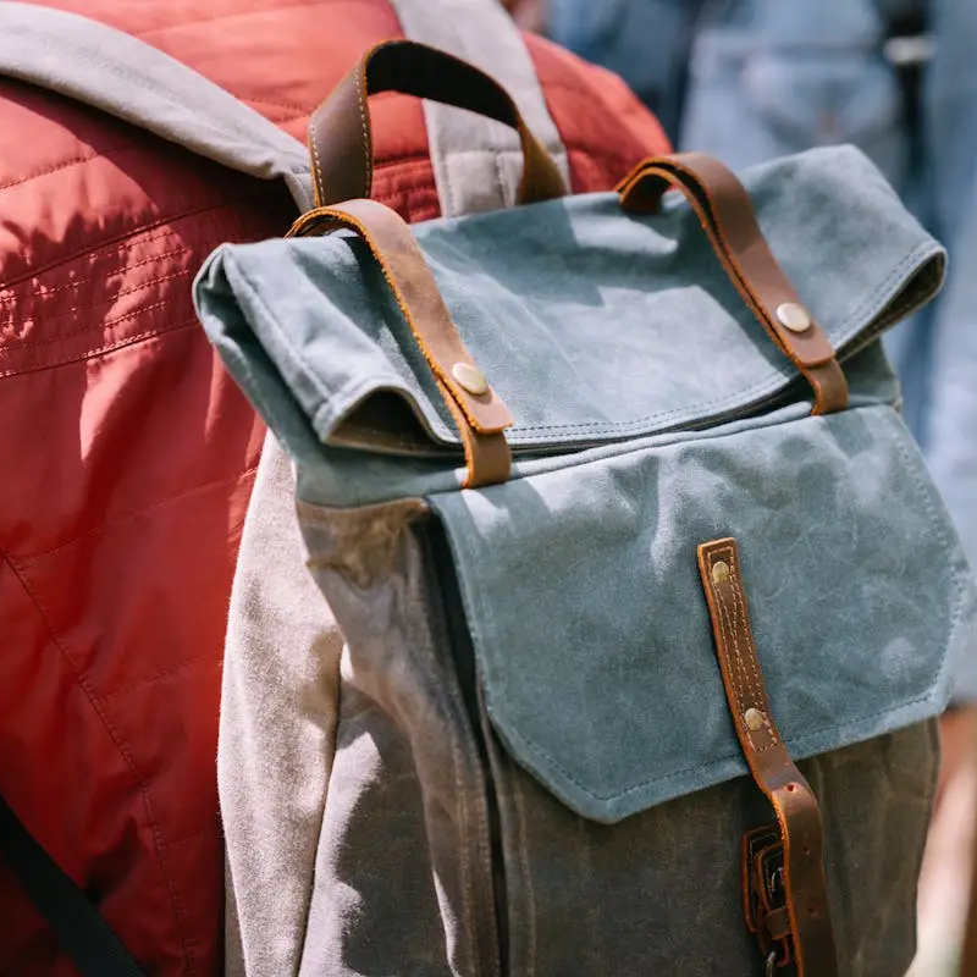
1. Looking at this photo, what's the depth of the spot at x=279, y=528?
Approximately 78.8 cm.
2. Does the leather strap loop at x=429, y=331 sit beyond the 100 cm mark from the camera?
Nope
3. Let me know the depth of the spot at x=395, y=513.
75.5 cm or so.
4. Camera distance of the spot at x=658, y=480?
Around 81.2 cm.
